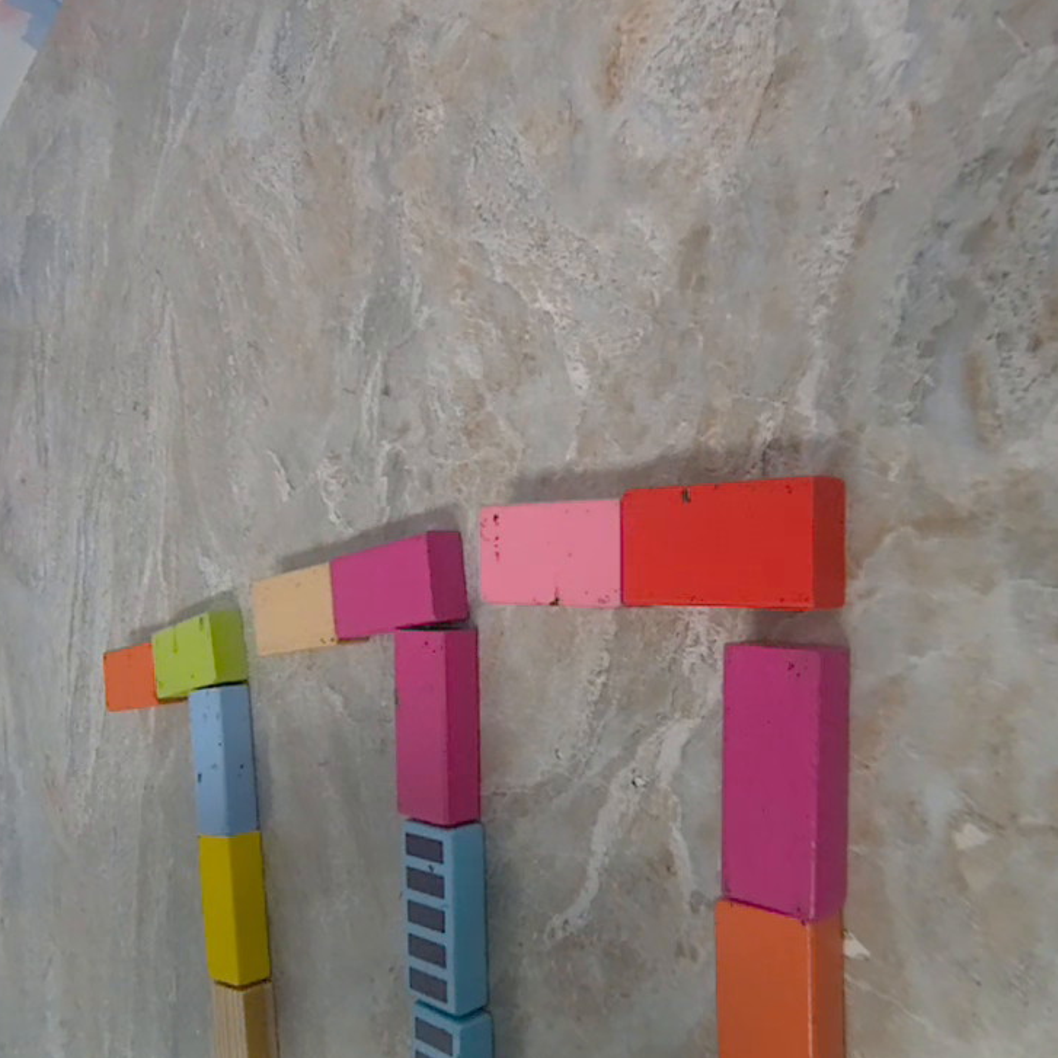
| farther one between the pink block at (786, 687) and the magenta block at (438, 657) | the magenta block |
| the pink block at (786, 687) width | 32mm |
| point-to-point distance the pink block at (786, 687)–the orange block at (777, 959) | 64mm |
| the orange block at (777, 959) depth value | 244mm |
